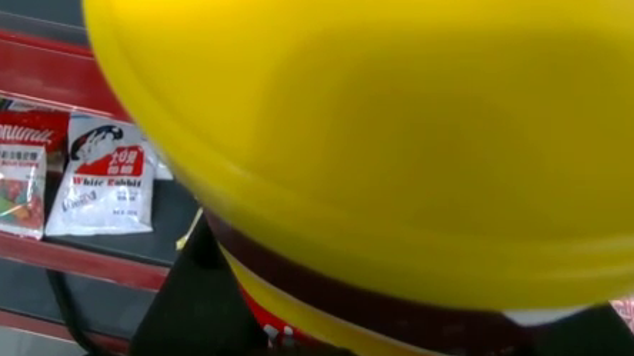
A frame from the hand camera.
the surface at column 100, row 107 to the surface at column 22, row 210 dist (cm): 46.5
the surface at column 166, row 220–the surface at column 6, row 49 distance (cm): 42.0
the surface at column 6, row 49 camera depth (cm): 24.8
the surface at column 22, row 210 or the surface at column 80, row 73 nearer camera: surface at column 80, row 73
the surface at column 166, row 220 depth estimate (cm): 64.7
